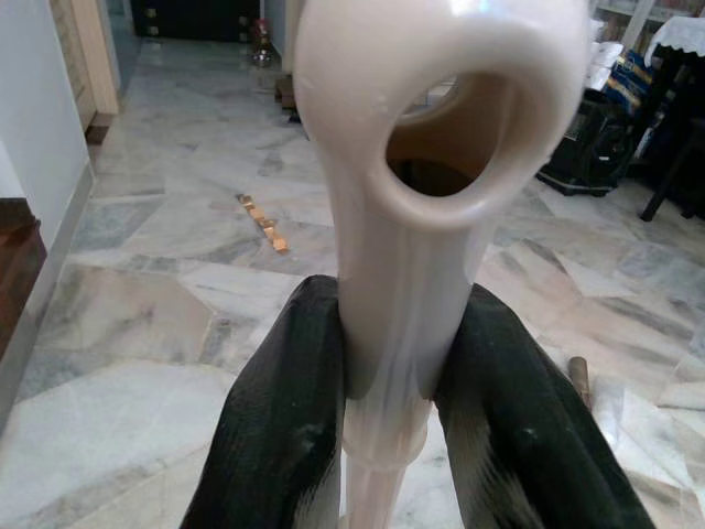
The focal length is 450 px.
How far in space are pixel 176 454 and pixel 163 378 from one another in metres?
0.184

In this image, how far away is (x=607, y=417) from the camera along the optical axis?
1.037m

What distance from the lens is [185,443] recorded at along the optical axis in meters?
0.867

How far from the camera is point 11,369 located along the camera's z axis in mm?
887

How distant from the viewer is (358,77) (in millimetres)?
75

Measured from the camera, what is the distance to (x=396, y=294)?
65mm

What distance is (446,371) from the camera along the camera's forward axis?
81mm

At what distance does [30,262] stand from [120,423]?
0.445 metres

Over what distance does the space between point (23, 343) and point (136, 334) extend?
21.5cm

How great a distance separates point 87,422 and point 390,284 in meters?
1.016

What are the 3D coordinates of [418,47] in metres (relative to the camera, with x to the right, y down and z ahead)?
(0.009, -0.033, 0.069)

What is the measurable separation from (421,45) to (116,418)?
101.3 cm

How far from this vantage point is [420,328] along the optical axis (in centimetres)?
6.9

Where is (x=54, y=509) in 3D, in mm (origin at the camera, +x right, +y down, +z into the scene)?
(-511, 415, 755)

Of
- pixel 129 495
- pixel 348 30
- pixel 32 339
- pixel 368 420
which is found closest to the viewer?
pixel 348 30

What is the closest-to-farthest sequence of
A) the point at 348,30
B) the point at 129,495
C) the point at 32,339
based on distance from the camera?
the point at 348,30, the point at 129,495, the point at 32,339

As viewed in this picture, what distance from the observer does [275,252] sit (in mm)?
1387

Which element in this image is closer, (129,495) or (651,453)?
(129,495)

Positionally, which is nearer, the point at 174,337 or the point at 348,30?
the point at 348,30

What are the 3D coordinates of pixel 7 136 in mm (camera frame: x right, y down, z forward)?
(-755, -274, 964)

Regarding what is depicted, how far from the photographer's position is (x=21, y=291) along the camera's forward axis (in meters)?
0.961

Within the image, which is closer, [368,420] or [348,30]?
[348,30]

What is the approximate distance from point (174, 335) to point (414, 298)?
3.654 ft
